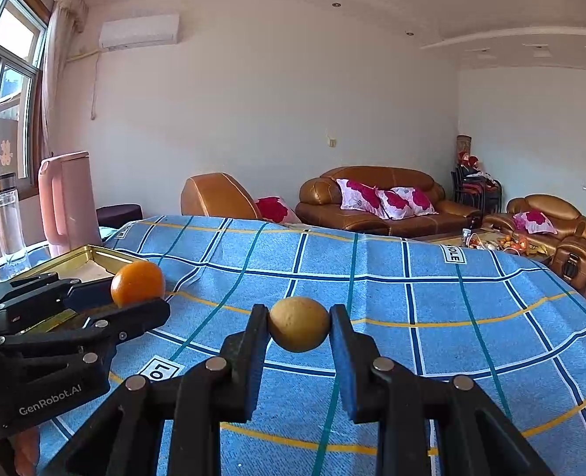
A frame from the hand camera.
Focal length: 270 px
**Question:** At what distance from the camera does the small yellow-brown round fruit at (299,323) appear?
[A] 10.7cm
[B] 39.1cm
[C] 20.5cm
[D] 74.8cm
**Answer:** [A]

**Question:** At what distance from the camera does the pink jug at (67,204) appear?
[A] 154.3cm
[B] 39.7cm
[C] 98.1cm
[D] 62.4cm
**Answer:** [B]

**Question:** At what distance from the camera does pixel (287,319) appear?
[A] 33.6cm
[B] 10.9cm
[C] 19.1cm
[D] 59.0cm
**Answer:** [B]

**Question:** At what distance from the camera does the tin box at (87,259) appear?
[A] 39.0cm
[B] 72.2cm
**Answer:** [A]

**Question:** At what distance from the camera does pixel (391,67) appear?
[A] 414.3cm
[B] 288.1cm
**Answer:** [B]

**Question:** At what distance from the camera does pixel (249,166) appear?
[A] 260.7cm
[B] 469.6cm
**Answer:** [A]

